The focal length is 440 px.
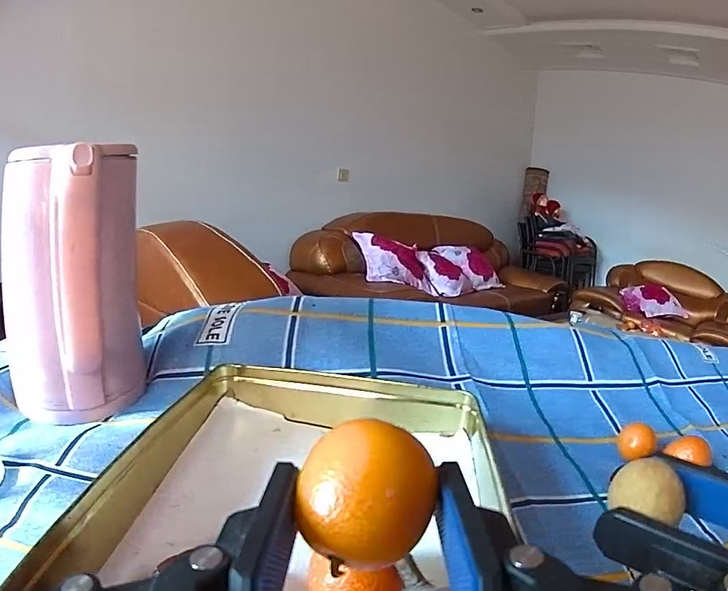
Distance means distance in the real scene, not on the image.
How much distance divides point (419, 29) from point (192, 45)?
1.88 m

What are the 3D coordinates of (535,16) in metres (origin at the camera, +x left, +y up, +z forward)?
(-1.508, 2.606, 3.190)

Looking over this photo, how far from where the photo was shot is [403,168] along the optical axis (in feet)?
10.94

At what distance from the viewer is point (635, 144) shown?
3597 millimetres

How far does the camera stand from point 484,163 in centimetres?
395.5

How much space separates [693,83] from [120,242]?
4.91 meters

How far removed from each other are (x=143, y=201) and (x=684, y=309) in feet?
12.80

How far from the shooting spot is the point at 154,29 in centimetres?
191.9

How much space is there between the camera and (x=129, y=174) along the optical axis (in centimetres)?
32.4

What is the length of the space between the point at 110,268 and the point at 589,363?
18.52 inches

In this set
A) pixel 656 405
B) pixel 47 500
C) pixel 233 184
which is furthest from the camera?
pixel 233 184

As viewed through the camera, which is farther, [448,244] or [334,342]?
[448,244]

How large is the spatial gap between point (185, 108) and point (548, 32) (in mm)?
3228

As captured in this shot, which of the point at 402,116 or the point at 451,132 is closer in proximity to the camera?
the point at 402,116

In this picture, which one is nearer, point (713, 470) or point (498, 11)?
point (713, 470)

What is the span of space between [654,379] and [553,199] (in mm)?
4372

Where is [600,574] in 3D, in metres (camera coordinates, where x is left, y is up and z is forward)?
(-0.136, -0.152, 0.184)

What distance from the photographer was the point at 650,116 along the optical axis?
3.46 meters

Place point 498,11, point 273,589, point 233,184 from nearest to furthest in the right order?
1. point 273,589
2. point 233,184
3. point 498,11

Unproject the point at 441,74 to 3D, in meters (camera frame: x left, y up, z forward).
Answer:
(-0.640, 1.907, 3.378)

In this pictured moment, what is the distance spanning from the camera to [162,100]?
2088 mm

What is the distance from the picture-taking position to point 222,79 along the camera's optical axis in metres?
2.28

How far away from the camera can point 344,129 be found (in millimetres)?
2923
